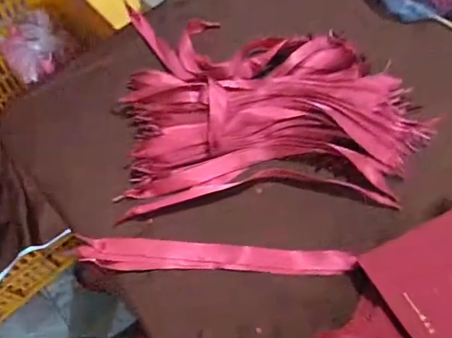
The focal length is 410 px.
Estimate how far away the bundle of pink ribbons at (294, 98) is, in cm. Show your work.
Endpoints: (128, 118), (433, 120)
Physical span ≈ 35.7 cm
Span in the image = √((433 − 128)² + (120 − 118)²) = 305 px
Distance from the camera = focal length × physical span / span in the image = 410 × 35.7 / 305 = 48.0 cm
